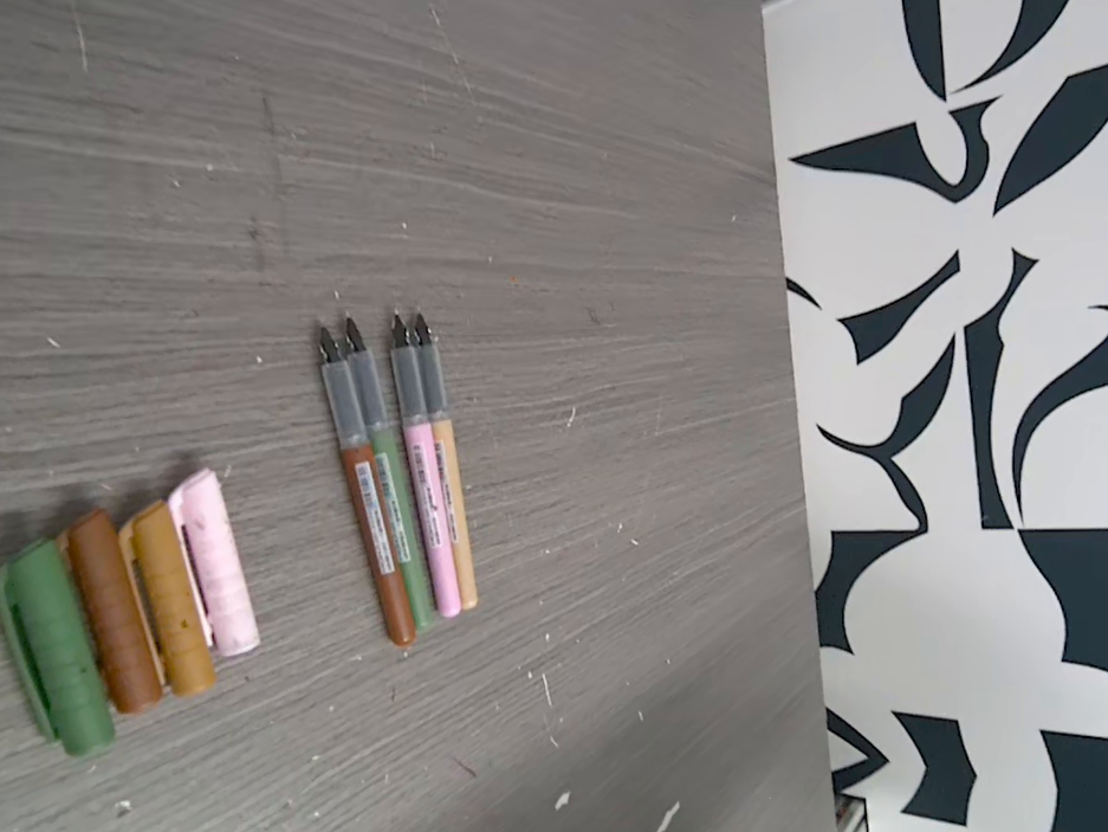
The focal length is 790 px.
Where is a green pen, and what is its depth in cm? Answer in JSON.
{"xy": [364, 362], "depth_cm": 31.6}
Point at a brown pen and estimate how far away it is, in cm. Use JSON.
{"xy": [356, 451], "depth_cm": 31.2}
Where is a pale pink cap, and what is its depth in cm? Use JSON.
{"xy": [199, 505], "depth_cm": 25.9}
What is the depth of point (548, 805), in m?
0.41
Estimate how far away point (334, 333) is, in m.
0.32
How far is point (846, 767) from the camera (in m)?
0.80
